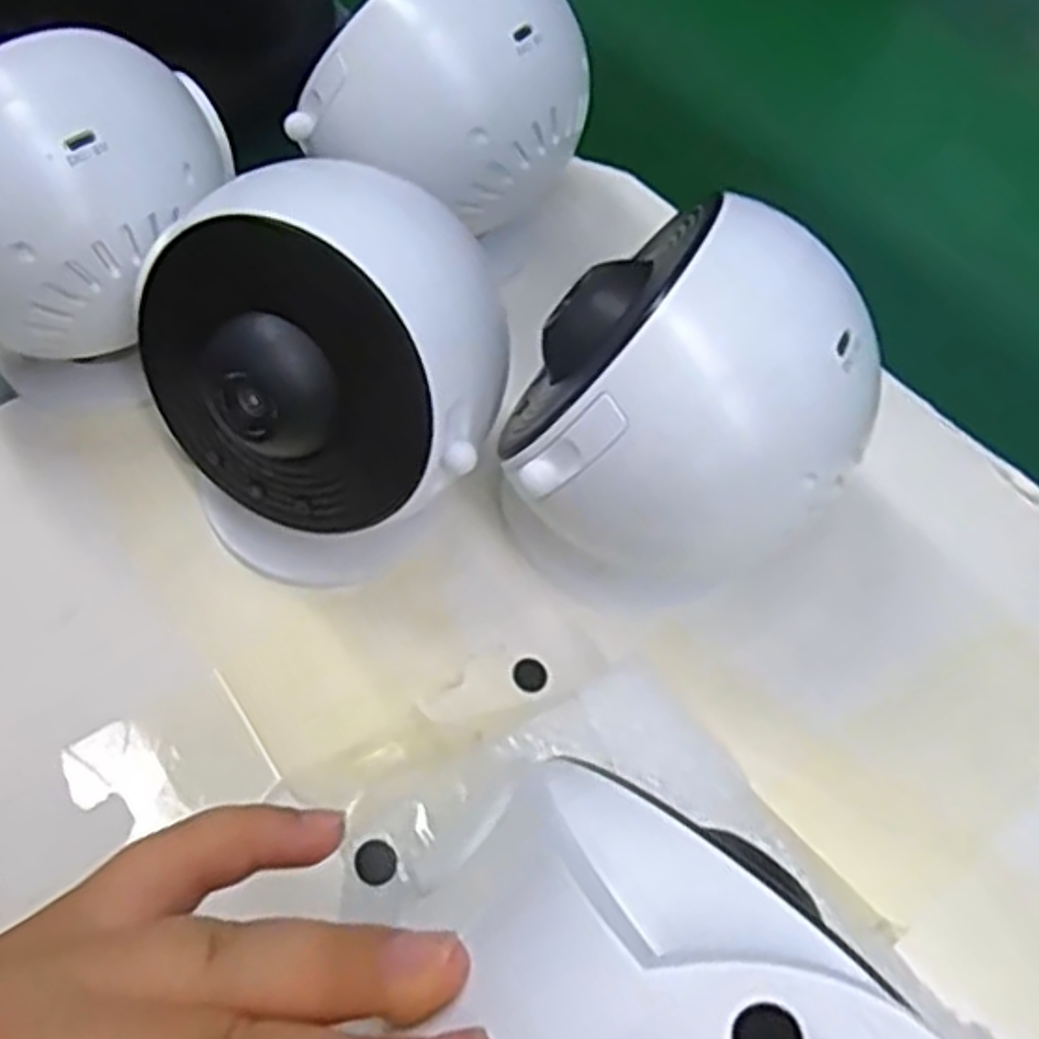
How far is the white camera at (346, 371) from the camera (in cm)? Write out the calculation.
Edge pixels: (322, 159), (322, 586)
Real span ~ 12.8 cm
Span in pixels = 586 - 159 = 427 px
Focal length ~ 1050 px
Distance = focal length * real span / span in pixels = 1050 * 12.8 / 427 = 31.5 cm
